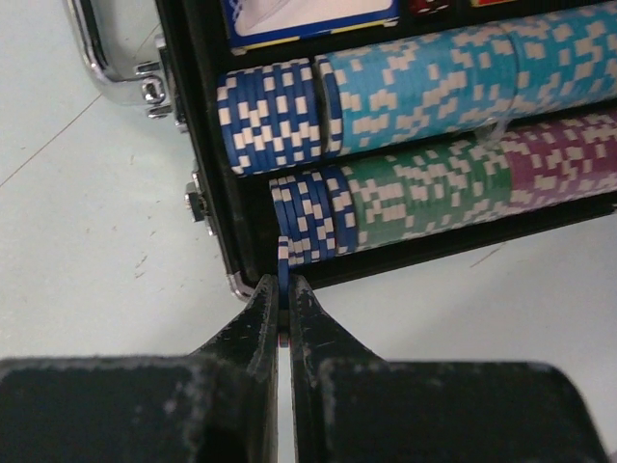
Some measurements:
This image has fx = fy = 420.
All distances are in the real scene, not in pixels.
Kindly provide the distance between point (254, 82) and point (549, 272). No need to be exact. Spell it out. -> twenty-two centimetres
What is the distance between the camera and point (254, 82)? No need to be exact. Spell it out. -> fifteen centimetres
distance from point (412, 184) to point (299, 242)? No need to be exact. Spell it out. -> five centimetres
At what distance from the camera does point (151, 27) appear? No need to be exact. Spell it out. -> seventeen centimetres
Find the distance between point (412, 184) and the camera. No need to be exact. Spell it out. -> seventeen centimetres
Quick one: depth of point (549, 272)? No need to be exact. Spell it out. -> twenty-six centimetres
